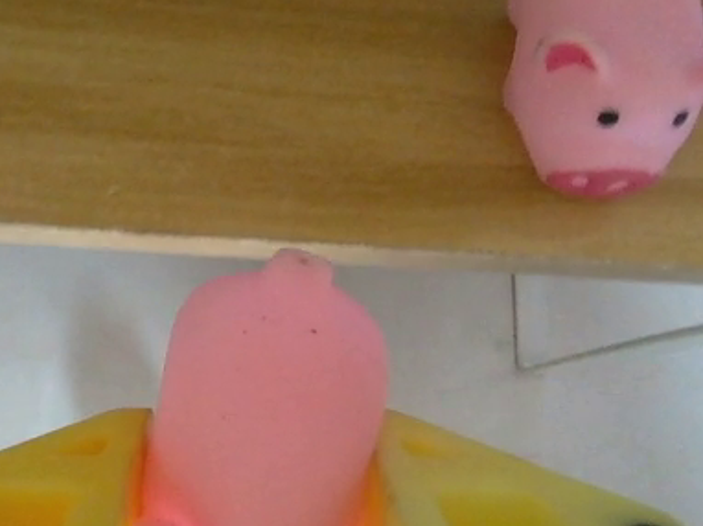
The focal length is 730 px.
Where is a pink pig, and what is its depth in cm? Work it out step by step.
Position in the image: (260, 381)
Edge pixels: (149, 434), (375, 446)
Size in the image = √((375 − 149)² + (446 − 434)²) = 226 px
Actual size ≈ 2.5 cm
Distance from the camera = focal length × actual size ÷ size in the image = 730 × 2.5 ÷ 226 = 8.1 cm
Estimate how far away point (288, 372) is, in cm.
7.7
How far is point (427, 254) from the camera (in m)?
0.127
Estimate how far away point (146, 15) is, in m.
0.141
